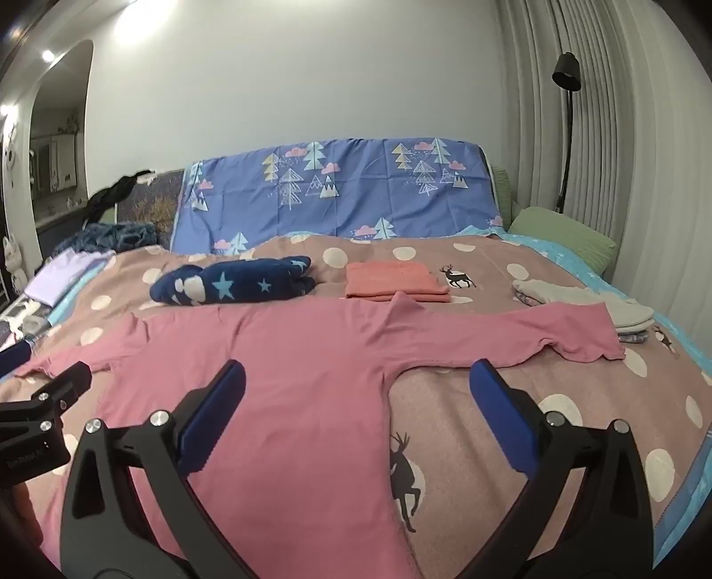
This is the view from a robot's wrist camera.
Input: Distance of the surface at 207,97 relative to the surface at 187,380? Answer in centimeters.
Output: 144.9 cm.
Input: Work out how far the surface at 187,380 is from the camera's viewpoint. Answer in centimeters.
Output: 29.9 cm.
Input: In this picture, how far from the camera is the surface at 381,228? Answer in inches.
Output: 43.4 in.
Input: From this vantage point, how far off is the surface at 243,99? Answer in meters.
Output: 1.082 m.
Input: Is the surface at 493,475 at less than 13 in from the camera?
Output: Yes.
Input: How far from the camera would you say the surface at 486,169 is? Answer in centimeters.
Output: 116.4 cm.
